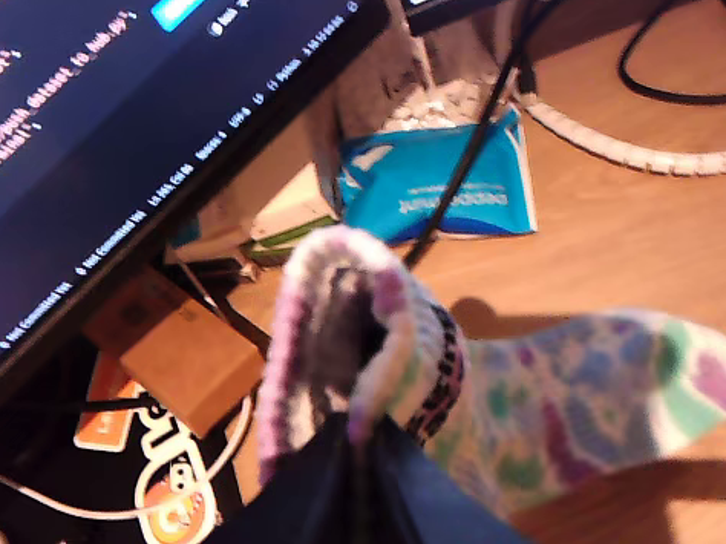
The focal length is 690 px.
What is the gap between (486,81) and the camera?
0.439 metres

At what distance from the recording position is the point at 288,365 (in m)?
0.135

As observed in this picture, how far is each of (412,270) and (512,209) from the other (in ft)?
0.220

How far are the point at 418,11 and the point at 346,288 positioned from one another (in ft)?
0.765

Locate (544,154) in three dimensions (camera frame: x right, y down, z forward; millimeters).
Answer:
(108, -70, 421)

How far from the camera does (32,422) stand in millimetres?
407

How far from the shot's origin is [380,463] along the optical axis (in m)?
0.108

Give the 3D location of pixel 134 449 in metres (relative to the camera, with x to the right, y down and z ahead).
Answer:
(-0.132, 0.102, 0.393)

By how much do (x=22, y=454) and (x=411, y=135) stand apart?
0.301 m

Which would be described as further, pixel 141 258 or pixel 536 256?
pixel 536 256

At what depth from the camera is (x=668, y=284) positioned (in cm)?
36.5

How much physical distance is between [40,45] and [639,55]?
1.123ft

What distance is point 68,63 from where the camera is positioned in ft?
0.813

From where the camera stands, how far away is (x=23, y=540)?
0.381 m

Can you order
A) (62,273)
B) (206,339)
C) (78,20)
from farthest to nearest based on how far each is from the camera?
(206,339)
(62,273)
(78,20)

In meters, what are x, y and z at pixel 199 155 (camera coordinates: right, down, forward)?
(-0.074, -0.053, 0.312)

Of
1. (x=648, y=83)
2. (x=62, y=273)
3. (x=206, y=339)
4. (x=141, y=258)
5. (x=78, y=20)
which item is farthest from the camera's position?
(x=648, y=83)

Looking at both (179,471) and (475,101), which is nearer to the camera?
(179,471)

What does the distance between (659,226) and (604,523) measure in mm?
158

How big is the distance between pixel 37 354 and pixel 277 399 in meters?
0.220

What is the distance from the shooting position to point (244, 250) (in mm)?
414

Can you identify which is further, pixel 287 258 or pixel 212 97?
pixel 287 258

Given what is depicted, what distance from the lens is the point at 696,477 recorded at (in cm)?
32.2
